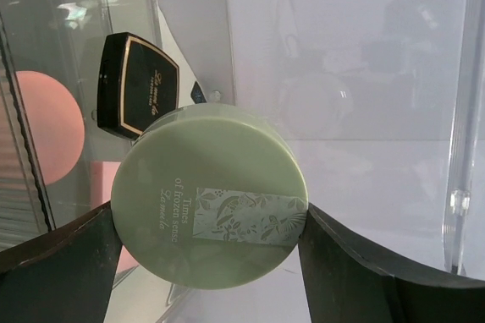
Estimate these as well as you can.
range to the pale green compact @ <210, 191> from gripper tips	2.9cm.
